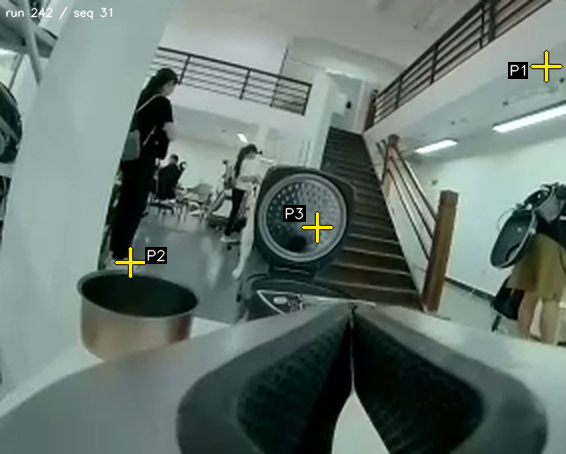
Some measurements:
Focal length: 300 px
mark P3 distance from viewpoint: 0.8 m
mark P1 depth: 1.7 m
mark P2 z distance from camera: 2.4 m
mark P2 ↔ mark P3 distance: 2.1 m
